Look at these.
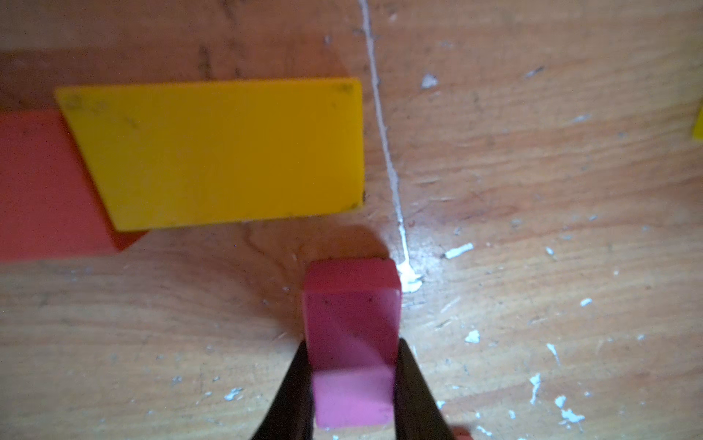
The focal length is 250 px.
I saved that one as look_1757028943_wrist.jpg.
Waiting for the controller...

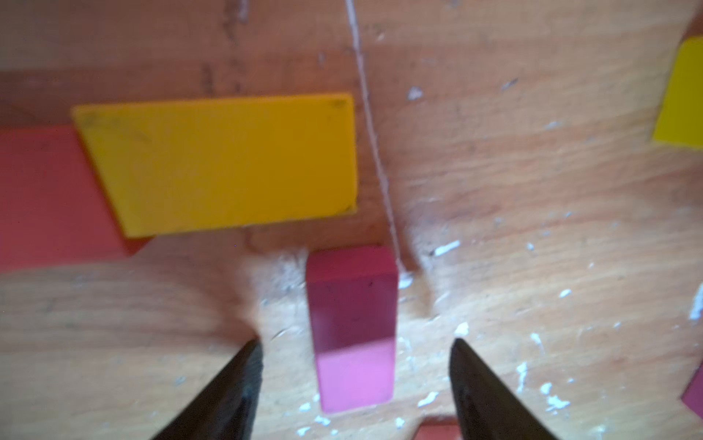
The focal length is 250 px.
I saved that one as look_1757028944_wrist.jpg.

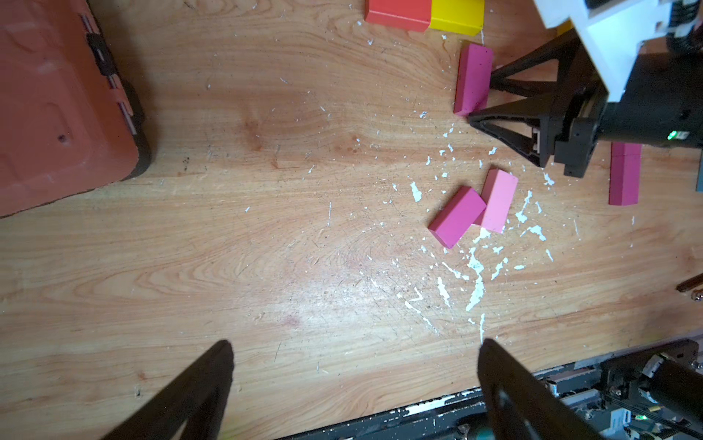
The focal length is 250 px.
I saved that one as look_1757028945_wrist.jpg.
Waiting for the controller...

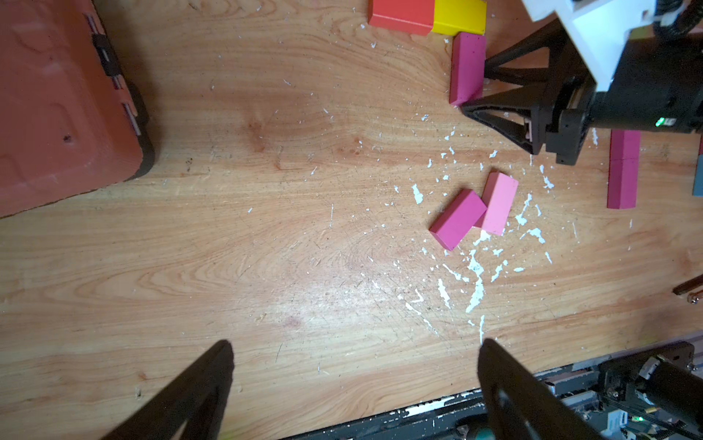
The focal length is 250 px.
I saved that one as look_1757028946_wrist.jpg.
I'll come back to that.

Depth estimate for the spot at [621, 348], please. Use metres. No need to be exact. 0.36 m
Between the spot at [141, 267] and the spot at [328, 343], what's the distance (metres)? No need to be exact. 0.18 m
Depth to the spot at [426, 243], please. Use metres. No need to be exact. 0.27 m
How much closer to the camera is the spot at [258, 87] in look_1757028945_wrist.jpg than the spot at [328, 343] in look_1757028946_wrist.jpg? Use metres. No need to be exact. 0.04 m
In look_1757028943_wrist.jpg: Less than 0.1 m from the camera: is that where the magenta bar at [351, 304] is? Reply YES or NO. YES
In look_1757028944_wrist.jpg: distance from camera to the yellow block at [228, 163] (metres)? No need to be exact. 0.06 m
